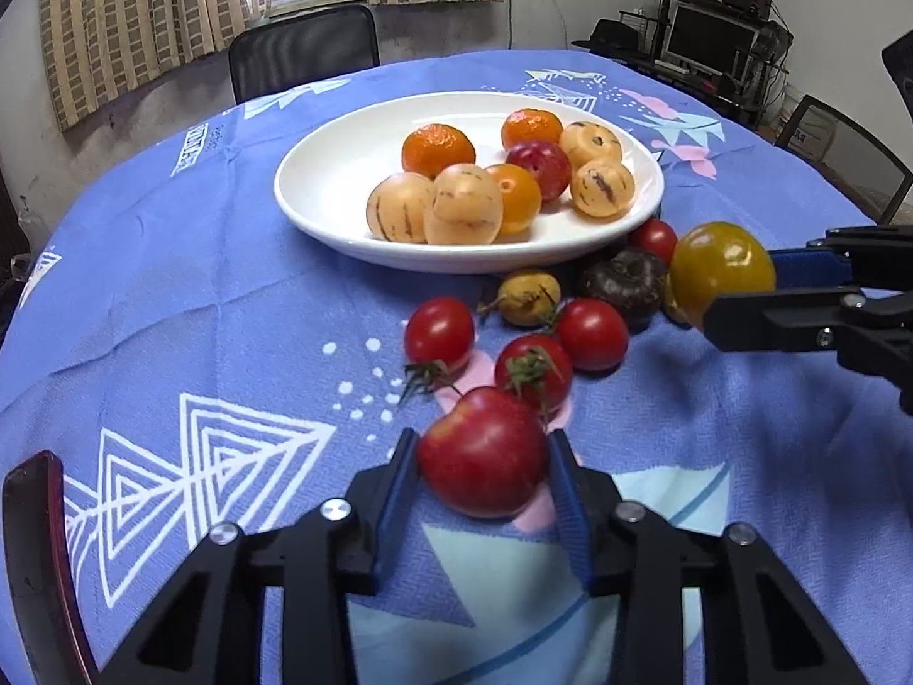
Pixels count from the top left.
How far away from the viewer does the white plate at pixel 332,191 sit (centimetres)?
23.3 centimetres
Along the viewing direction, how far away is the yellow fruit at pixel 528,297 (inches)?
6.1 inches
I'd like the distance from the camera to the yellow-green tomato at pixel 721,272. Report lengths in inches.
4.1 inches
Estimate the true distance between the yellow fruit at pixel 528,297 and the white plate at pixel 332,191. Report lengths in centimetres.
16.4 centimetres
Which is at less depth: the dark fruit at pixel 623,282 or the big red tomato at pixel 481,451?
The big red tomato
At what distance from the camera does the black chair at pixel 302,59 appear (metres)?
0.773 metres
